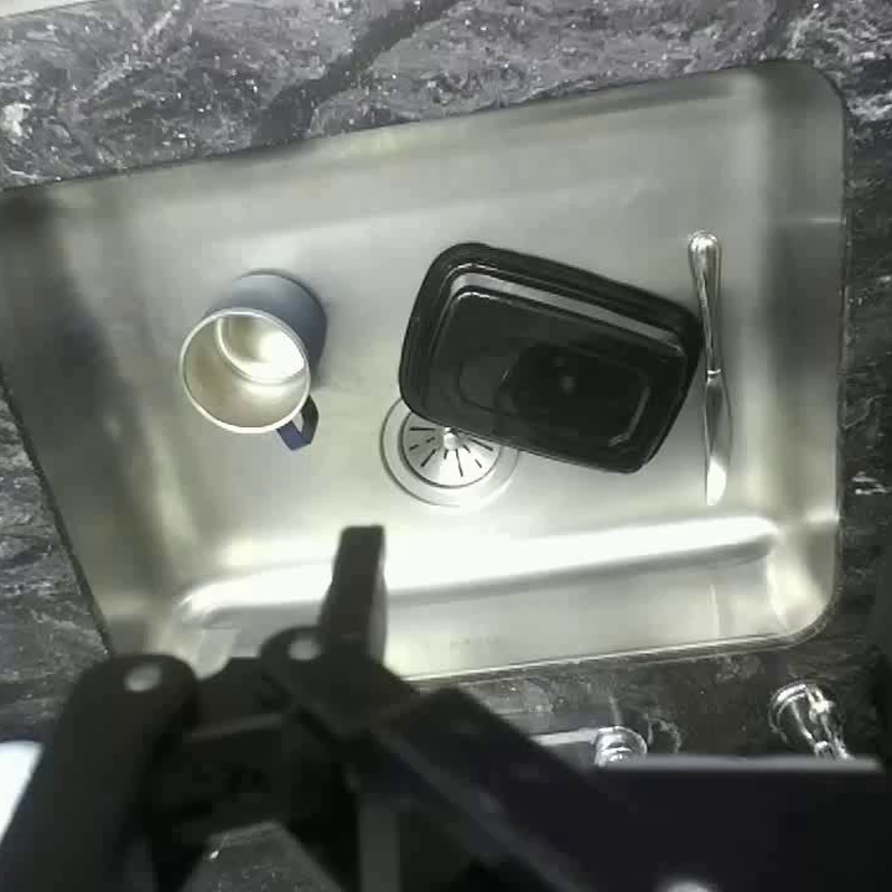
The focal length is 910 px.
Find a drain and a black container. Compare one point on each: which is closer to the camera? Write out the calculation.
Drain: at (450, 468), depth ≈ 78.0 cm
Black container: at (549, 354), depth ≈ 67.7 cm
Compare the depths: 67.7 < 78.0
Closer to the camera: black container
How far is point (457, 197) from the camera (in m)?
0.68
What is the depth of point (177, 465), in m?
0.78
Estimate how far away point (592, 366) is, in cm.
68.1
